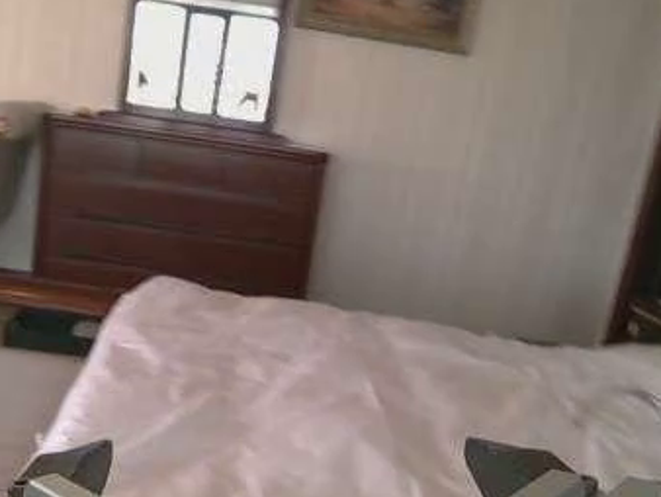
Query: What is the true 3D distance from the dark wood dresser near (178, 206) to pixel (304, 282)? Use m.
Result: roughly 0.61 m
Query: If I'm looking through this camera, how far away is pixel (487, 26)? Use m.
Result: roughly 3.63 m
Query: From this vantage point, how far off is the dark wood dresser near (178, 206)? Use m.
Result: roughly 3.10 m
Query: does pixel (304, 282) exceed 2 m in distance from the camera
(Y/N)
Result: Y
Query: At what distance from the camera does pixel (573, 331) appear? Use m.
Result: roughly 3.96 m
Query: Pixel (573, 331) to pixel (401, 89), how far? Use m.
Result: roughly 1.48 m
Query: Is it pixel (79, 298) or pixel (401, 89) that's farther from the camera?
Result: pixel (401, 89)
Query: Guess how far pixel (521, 2) is from the lens. Use m.
Result: roughly 3.62 m
